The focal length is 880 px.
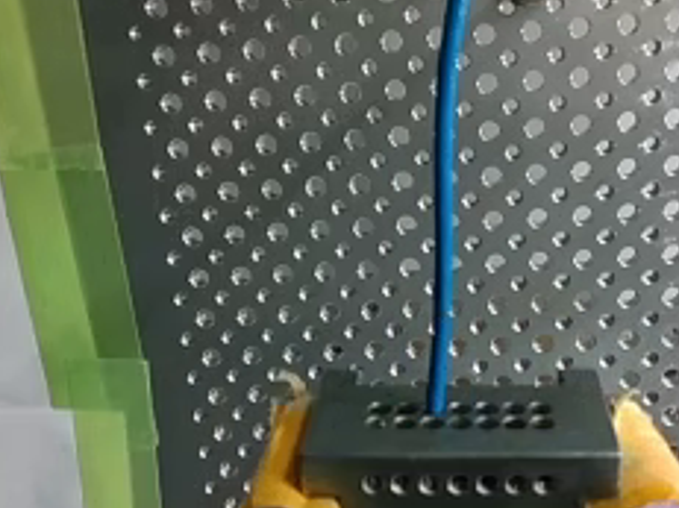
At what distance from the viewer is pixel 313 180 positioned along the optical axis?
0.41 metres

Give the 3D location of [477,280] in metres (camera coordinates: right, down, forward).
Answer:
(0.064, 0.012, 0.405)

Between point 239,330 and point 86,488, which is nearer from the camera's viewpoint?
point 239,330

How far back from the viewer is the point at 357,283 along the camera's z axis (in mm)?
415

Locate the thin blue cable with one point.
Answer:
(448, 157)

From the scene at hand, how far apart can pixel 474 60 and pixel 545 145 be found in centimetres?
4.8

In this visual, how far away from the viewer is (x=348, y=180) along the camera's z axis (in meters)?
0.40

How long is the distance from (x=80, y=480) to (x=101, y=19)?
227mm

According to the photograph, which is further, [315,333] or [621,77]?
[315,333]

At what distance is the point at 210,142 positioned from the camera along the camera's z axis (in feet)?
1.35

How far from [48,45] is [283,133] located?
10.8 cm

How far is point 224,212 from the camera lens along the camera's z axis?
41.8cm

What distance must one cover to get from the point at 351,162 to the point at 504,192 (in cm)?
7.0

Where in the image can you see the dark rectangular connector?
(460, 450)

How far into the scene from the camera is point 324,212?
41.0 centimetres

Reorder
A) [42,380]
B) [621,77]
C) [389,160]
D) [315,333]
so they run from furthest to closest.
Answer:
1. [42,380]
2. [315,333]
3. [389,160]
4. [621,77]

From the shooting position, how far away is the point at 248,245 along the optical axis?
419 millimetres

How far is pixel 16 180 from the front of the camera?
431 mm

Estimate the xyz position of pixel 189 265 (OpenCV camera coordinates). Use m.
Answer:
(-0.070, 0.006, 0.427)
